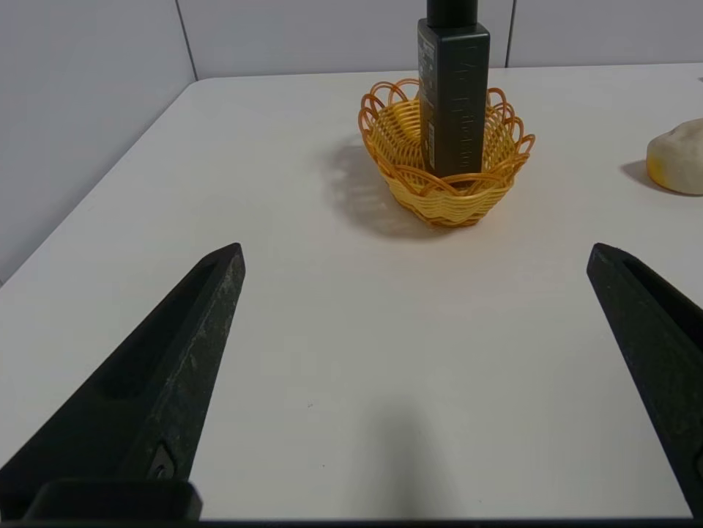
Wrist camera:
The basket near (448, 197) has a depth from the camera of 0.291 m.
The scene depth at the surface at (63, 112) is 0.389 m.
The range from the camera to the surface at (236, 273) is 0.118 m.
Relative to the camera, the surface at (211, 163) sits at a depth of 0.438 m.
The camera's distance to the surface at (313, 469) comes out to 0.203 m.
